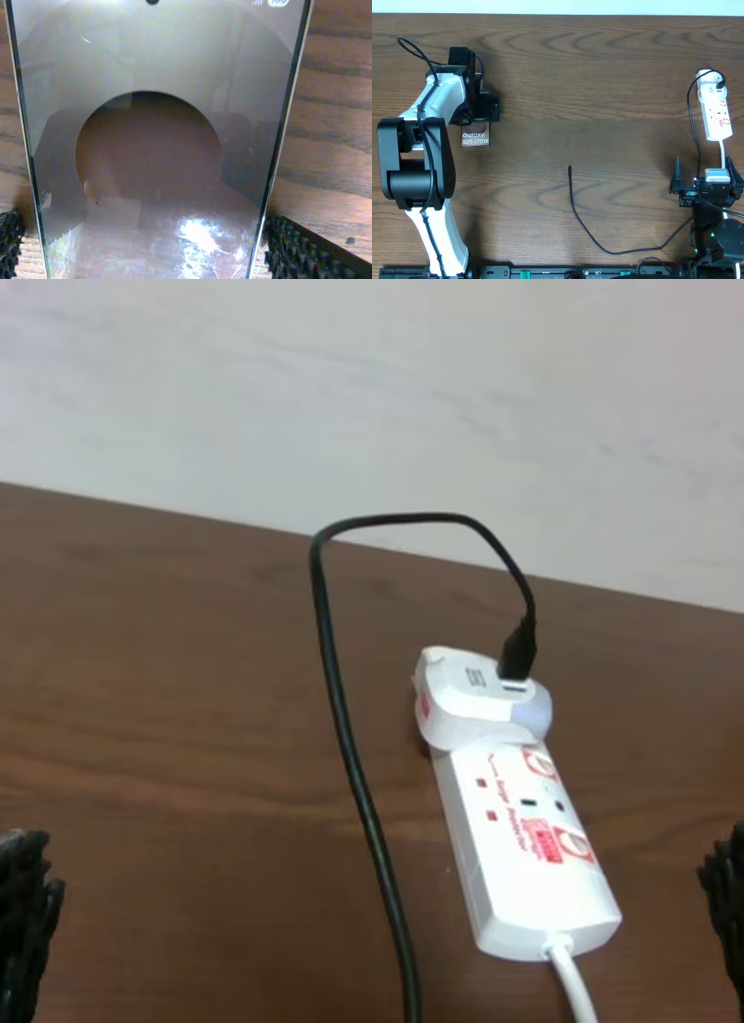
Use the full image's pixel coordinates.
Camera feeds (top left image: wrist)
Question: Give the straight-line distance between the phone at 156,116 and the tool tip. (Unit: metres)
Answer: 0.045

